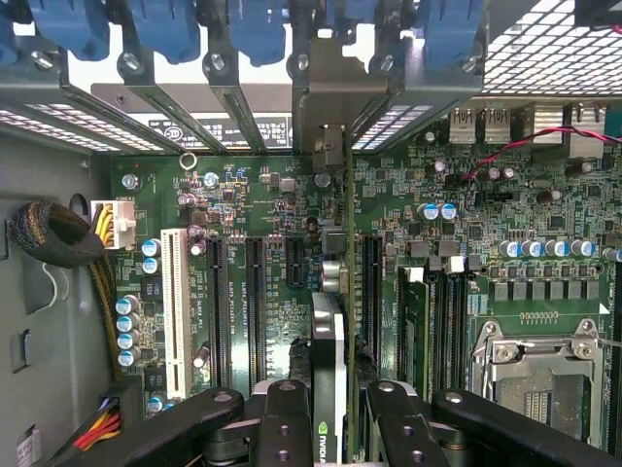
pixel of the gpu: column 329, row 355
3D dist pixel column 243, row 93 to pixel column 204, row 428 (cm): 8.5
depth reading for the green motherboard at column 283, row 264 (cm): 20.4
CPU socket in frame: yes
